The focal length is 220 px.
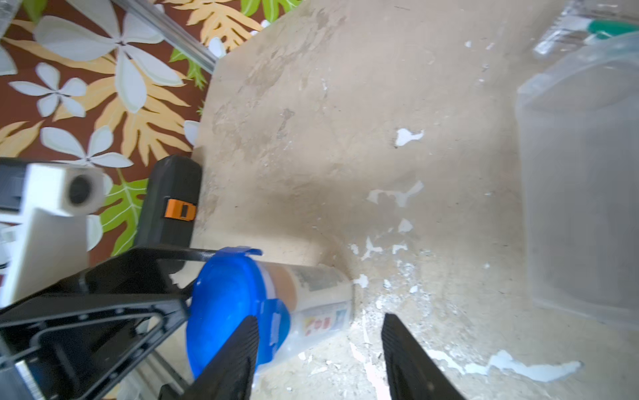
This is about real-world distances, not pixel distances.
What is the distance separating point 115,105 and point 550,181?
2.546 feet

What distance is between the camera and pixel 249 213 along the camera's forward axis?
0.402 metres

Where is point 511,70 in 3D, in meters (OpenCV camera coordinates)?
(0.187, -0.115, 0.216)

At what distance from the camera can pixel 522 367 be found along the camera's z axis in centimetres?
16.7

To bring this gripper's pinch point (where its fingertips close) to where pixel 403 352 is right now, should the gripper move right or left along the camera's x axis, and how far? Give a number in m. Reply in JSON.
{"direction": "right", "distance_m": 0.027}

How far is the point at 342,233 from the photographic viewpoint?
282 millimetres

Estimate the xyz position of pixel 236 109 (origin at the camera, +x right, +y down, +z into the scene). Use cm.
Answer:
(-19.0, -19.5, 52.0)

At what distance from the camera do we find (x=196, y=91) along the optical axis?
677 millimetres

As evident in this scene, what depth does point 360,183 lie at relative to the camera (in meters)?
0.283

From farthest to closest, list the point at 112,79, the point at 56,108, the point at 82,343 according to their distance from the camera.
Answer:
the point at 112,79, the point at 56,108, the point at 82,343

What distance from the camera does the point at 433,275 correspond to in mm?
214

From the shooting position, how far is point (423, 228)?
229mm

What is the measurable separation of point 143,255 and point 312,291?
0.157m

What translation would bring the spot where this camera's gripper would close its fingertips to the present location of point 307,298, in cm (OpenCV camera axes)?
(-0.9, 2.5, 8.8)

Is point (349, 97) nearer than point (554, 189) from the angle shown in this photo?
No

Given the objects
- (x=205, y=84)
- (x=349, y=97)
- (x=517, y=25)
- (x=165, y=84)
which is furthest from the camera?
(x=205, y=84)

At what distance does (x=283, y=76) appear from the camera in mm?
441

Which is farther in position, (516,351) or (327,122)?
(327,122)

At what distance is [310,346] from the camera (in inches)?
7.52

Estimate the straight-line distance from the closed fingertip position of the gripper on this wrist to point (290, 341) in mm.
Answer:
80

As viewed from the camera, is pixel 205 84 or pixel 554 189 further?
pixel 205 84

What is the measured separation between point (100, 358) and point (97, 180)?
11.3 cm

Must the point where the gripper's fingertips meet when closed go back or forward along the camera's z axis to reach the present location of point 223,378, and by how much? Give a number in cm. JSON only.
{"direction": "back", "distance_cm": 3.2}

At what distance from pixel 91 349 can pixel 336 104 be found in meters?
0.341

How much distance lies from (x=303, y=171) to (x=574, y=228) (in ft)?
0.938

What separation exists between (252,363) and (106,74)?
0.711 m

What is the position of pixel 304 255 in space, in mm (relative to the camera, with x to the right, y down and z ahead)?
(-19, 72, 309)
